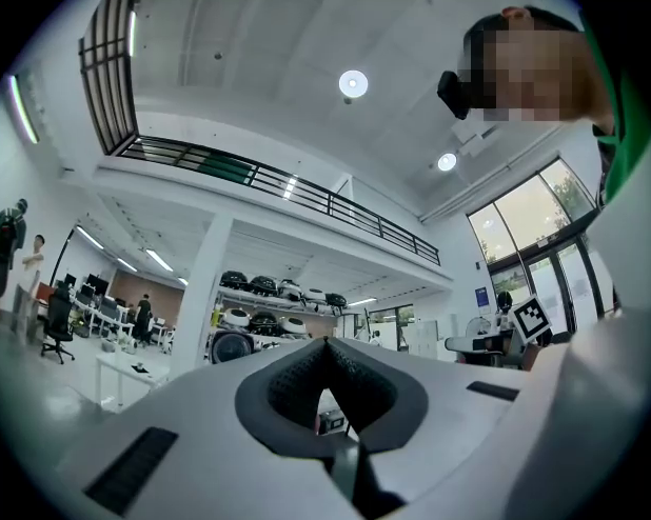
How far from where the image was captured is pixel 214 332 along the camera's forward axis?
128.5cm

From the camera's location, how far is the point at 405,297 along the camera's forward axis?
5248 millimetres

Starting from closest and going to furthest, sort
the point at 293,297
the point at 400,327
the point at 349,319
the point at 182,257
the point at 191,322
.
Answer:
the point at 191,322
the point at 293,297
the point at 182,257
the point at 400,327
the point at 349,319

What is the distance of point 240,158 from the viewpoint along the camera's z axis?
2.268 meters

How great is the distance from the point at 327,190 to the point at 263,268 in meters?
2.314

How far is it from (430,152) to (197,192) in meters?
5.669

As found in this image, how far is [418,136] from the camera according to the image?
133.84 inches

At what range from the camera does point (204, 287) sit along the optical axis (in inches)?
51.94

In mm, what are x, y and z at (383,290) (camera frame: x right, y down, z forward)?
(1805, 926, 4720)

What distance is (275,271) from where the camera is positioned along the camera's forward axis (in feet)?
12.401

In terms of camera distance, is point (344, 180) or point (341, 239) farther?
point (344, 180)

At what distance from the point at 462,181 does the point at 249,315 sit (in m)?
6.556

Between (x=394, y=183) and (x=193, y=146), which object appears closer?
(x=193, y=146)

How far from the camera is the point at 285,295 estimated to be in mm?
1792

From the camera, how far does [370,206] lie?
12.567 ft

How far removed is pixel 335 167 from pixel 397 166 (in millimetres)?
2052

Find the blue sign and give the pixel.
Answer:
(481, 298)

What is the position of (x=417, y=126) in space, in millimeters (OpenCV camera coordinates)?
(2458, -3556, 3185)
